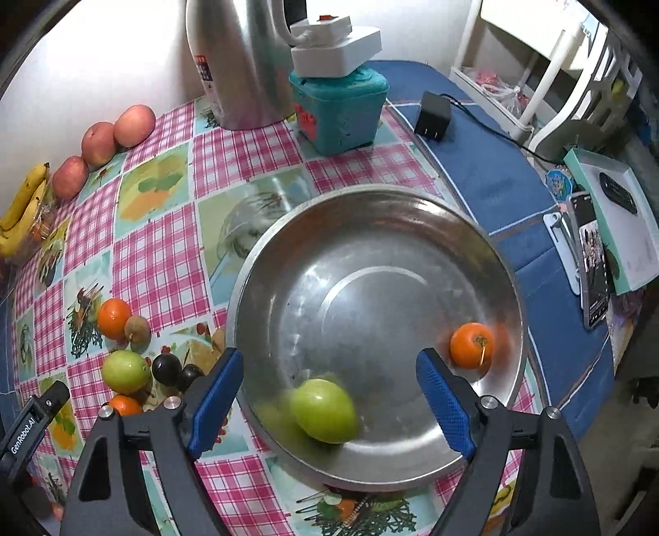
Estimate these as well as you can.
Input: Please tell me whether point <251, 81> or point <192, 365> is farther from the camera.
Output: My answer is point <251, 81>.
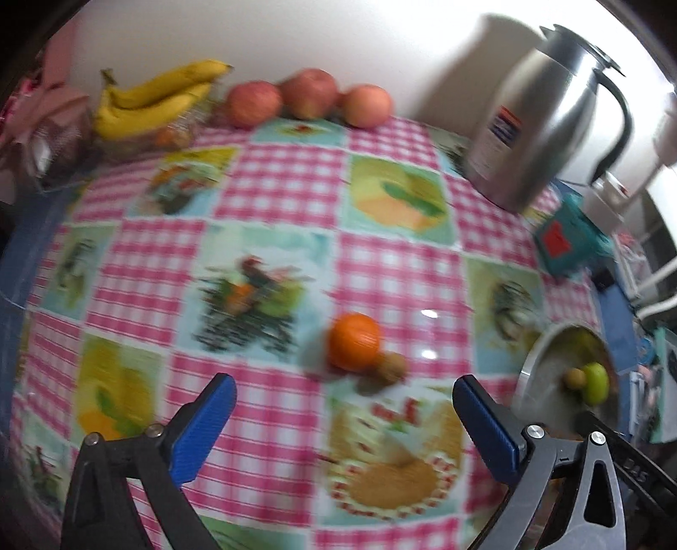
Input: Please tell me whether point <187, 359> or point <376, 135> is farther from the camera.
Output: My answer is point <376, 135>.
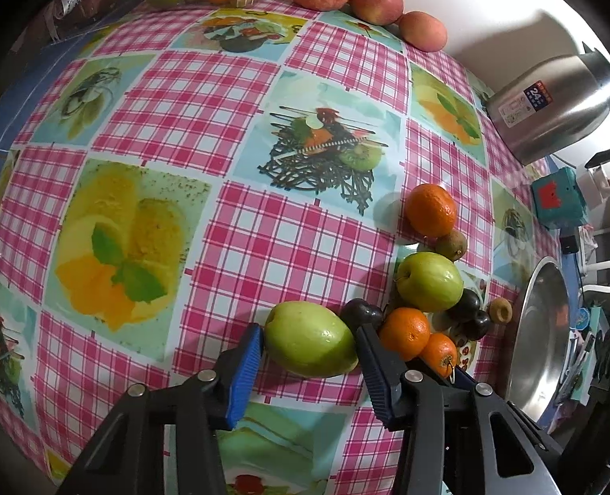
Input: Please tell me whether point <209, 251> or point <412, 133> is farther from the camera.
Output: My answer is point <412, 133>.
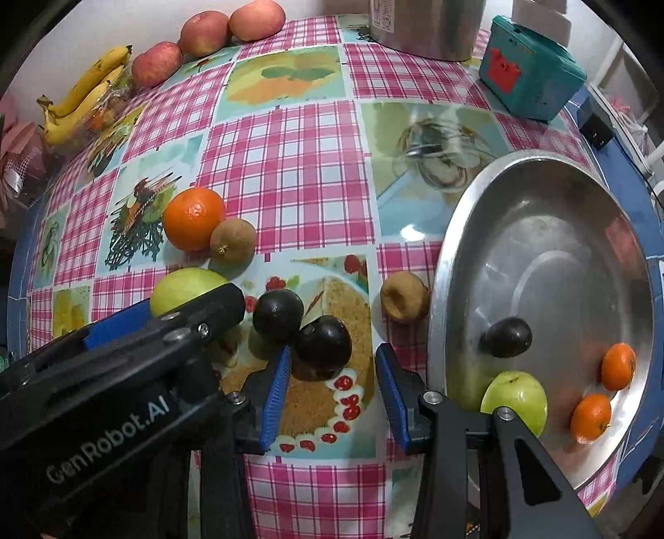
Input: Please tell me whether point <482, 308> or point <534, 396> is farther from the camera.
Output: My answer is point <482, 308>.
